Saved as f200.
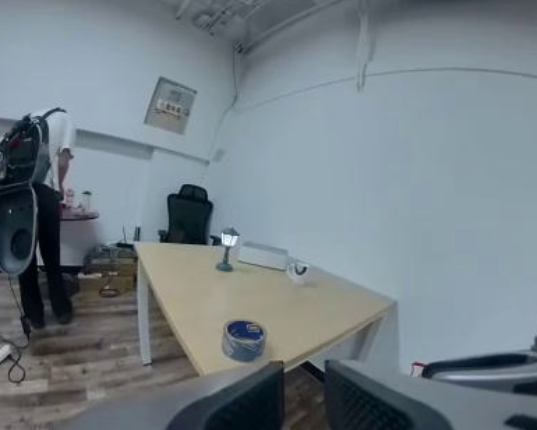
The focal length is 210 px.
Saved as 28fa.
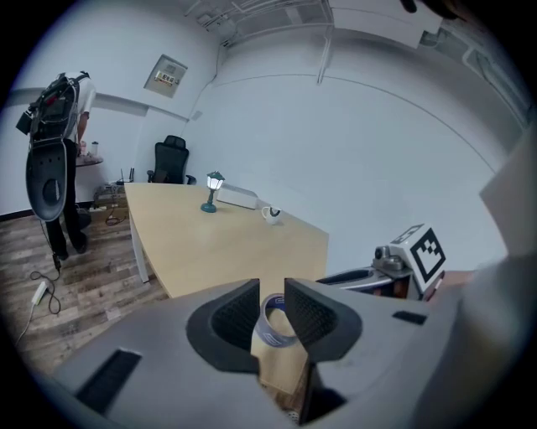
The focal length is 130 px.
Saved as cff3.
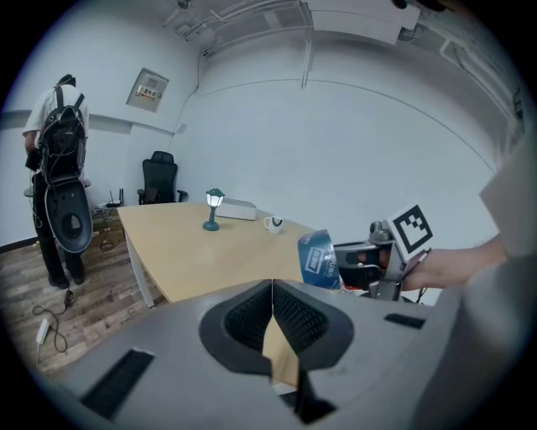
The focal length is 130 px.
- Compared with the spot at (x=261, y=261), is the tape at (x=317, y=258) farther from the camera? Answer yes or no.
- no
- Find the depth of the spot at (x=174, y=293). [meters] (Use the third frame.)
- 0.21 m
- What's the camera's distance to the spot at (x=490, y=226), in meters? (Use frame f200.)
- 0.64 m
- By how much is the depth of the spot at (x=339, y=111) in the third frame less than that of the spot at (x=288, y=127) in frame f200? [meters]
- 0.97 m
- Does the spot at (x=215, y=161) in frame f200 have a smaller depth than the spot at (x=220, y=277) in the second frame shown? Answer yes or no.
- no
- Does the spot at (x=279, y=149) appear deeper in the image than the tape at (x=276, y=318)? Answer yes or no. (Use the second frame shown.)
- yes
